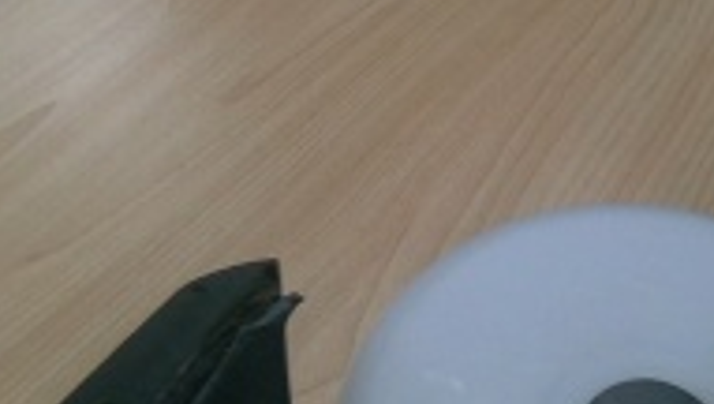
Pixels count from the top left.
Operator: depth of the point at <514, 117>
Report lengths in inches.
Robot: 12.1
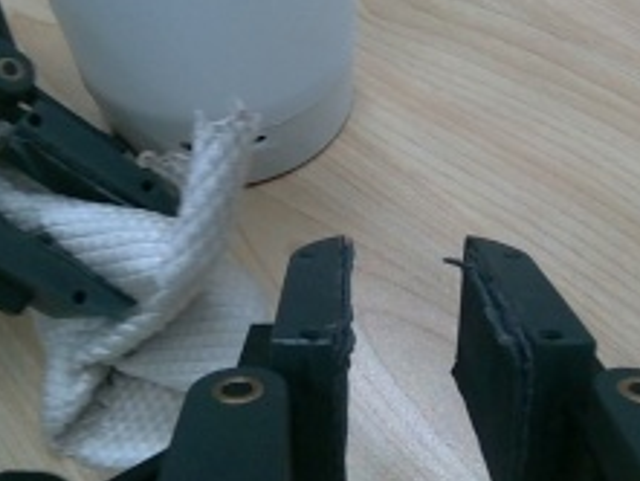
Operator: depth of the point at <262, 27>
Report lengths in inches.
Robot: 6.1
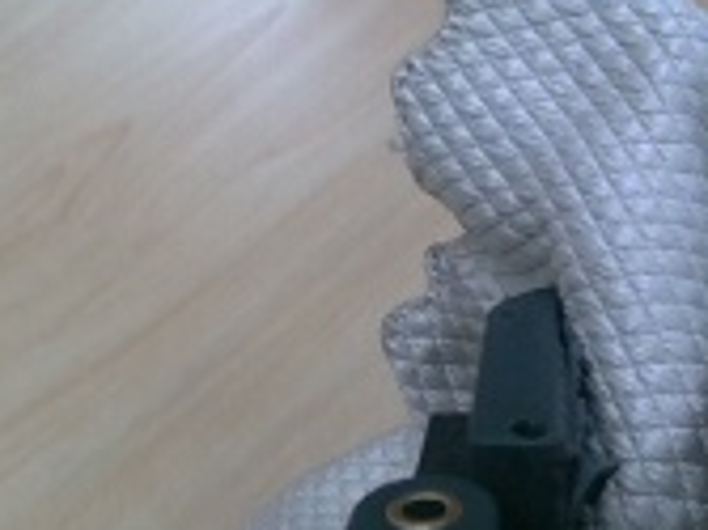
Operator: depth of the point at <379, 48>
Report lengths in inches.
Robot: 12.9
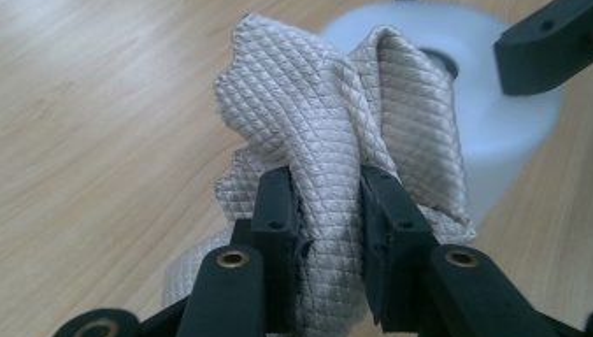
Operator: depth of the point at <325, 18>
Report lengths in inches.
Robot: 14.0
